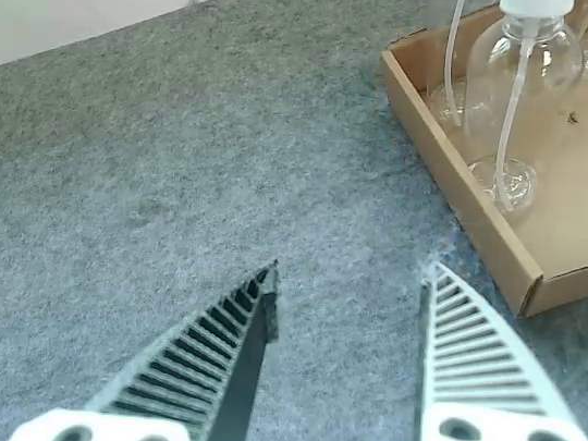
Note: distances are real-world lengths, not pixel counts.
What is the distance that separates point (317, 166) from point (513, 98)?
0.122 meters

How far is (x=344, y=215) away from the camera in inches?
10.47

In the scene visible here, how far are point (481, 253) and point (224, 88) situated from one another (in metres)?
0.204

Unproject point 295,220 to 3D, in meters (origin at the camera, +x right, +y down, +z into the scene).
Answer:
(0.001, 0.000, 0.271)

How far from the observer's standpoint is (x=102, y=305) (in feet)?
0.879

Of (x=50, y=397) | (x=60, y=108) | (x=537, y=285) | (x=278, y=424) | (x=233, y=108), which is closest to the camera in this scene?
(x=537, y=285)

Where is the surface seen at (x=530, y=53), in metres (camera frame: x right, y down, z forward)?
(0.088, -0.062, 0.182)

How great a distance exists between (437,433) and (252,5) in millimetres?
371

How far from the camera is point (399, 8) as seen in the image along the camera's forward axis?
0.345 metres

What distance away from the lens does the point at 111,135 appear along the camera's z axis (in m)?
0.337

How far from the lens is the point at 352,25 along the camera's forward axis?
345 millimetres

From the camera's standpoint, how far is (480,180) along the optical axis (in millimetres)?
256

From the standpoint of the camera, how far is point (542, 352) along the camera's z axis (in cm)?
21.0

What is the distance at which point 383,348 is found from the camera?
0.738ft

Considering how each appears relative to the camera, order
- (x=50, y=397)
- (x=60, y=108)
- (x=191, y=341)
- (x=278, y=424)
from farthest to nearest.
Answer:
(x=60, y=108) > (x=50, y=397) > (x=278, y=424) > (x=191, y=341)

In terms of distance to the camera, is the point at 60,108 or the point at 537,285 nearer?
the point at 537,285

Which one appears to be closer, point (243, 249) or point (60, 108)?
point (243, 249)

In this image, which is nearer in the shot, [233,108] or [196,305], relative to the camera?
[196,305]

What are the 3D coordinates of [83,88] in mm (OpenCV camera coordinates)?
(-160, -100, 371)

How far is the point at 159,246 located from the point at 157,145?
0.079 m

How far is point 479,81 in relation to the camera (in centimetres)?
19.9

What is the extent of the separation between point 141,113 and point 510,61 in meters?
0.246

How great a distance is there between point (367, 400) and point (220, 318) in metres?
0.127
